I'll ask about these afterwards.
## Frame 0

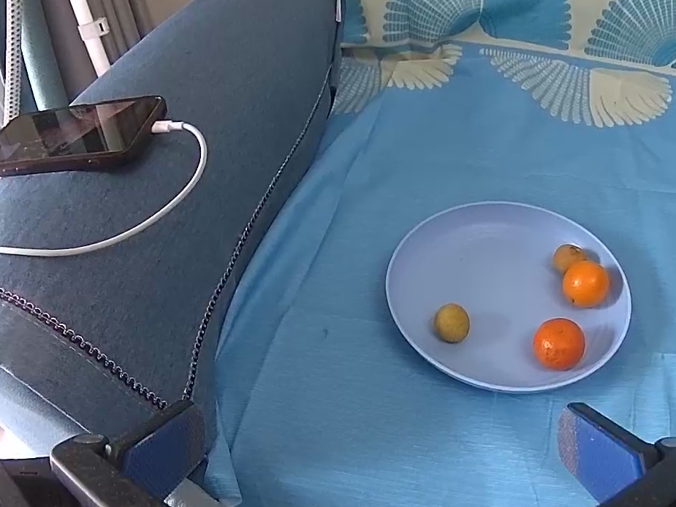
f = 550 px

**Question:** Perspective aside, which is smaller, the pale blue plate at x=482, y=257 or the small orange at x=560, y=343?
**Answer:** The small orange

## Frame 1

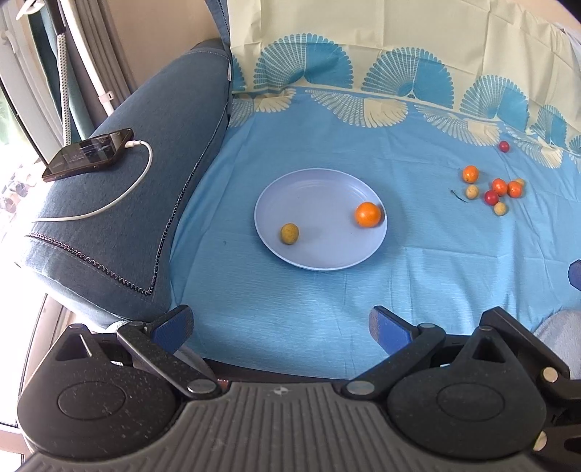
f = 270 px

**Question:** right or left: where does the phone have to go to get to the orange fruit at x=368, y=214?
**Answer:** Right

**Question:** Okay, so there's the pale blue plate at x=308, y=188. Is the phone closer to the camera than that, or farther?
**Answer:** Closer

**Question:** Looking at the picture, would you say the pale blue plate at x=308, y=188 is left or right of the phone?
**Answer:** Right

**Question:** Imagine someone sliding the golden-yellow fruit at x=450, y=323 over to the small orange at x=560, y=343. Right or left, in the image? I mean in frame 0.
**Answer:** Right

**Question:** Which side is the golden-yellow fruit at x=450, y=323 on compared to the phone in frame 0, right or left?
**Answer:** Right

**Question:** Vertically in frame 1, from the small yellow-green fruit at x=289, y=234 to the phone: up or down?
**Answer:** Up

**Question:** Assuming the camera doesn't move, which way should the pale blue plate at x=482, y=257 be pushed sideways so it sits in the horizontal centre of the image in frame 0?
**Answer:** Left

